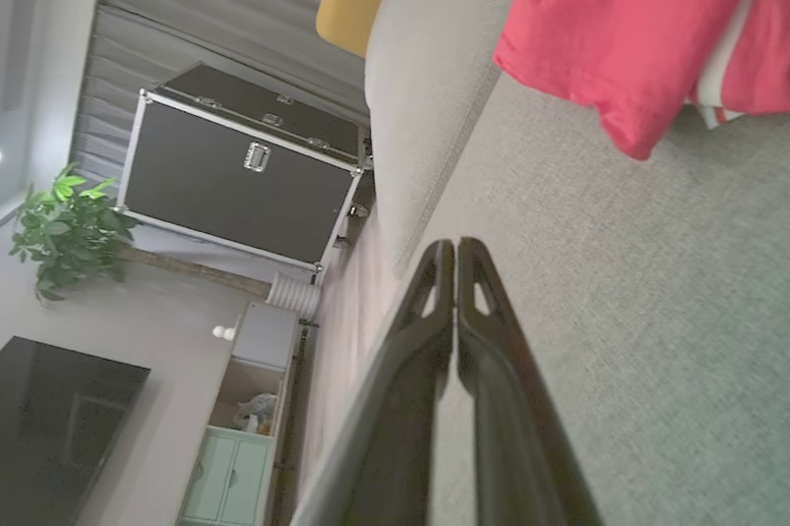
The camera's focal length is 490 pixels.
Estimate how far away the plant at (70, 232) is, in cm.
306.7
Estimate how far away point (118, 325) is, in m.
2.926
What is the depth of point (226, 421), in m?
2.648
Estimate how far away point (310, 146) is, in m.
2.726
